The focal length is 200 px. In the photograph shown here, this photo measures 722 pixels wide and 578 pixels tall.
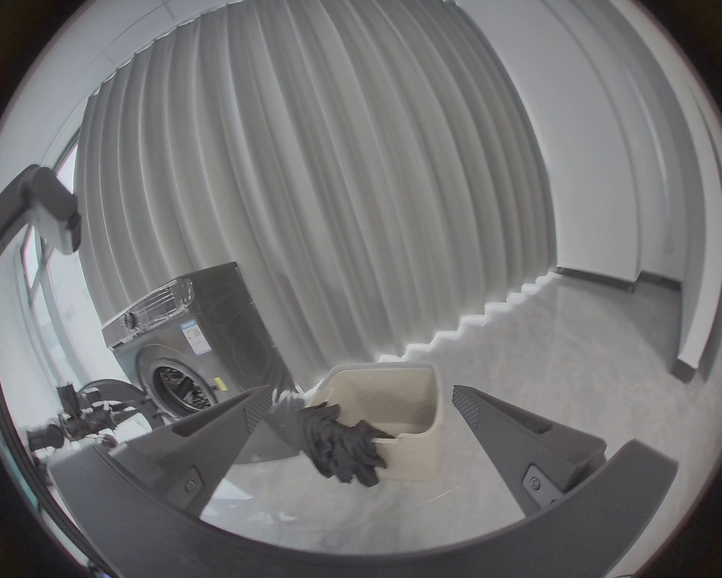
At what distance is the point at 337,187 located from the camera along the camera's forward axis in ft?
2.808

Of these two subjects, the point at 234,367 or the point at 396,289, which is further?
the point at 396,289

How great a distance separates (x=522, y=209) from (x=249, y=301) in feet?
5.764

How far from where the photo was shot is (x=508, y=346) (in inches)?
34.56

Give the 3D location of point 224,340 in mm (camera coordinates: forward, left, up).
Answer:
(557, 451, -169)

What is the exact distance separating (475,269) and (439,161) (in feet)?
2.156

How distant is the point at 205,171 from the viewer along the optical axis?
67.7cm

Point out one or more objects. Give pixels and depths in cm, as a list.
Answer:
- basket (408,399): 63.5 cm
- black garment (339,444): 41.0 cm

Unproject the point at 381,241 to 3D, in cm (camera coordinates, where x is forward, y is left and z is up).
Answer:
(96.0, -10.0, 23.8)

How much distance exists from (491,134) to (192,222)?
178.5cm

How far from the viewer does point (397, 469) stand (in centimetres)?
44.2

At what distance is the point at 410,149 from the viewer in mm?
851

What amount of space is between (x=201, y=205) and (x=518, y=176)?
192.3 cm

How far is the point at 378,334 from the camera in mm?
1074

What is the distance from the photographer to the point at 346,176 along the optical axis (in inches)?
32.42

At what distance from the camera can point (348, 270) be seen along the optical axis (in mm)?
954

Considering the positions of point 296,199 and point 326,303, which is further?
point 326,303

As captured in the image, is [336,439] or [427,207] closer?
[336,439]
